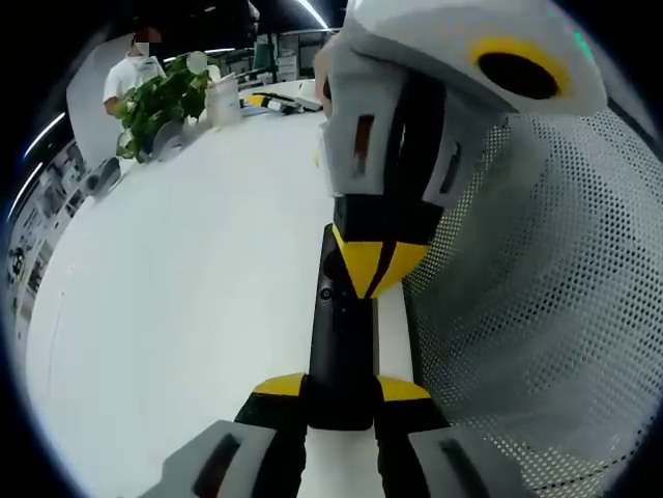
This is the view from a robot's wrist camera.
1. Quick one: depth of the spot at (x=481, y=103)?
Roughly 65 millimeters.
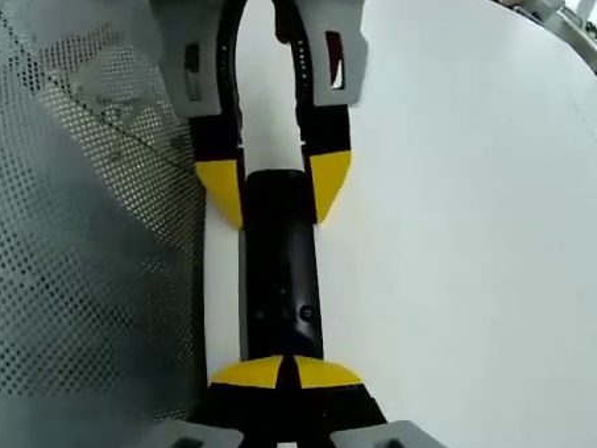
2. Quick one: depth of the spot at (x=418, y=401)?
Roughly 124 millimeters.
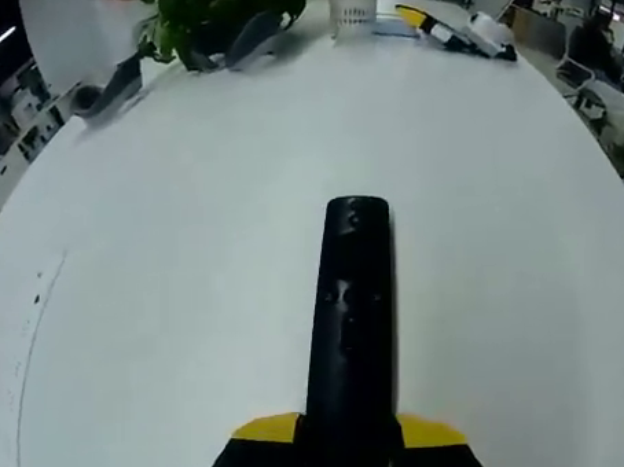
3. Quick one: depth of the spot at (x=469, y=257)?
Roughly 154 millimeters.
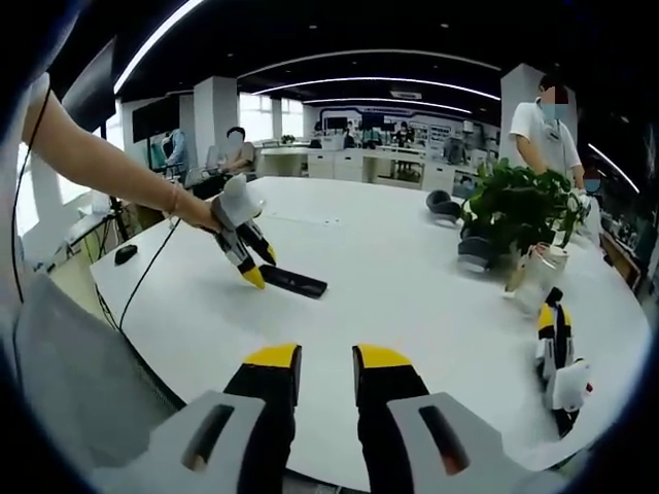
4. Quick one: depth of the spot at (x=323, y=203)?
Roughly 833 millimeters.
